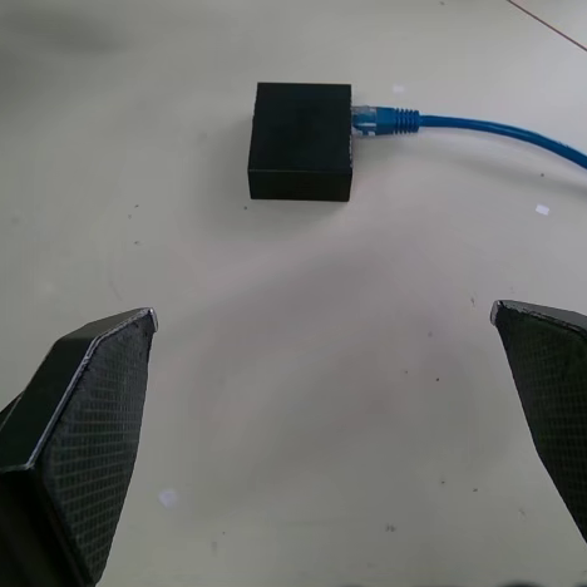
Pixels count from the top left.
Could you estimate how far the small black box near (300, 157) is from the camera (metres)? 0.203 metres
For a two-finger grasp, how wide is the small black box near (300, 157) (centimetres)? 4.1 centimetres
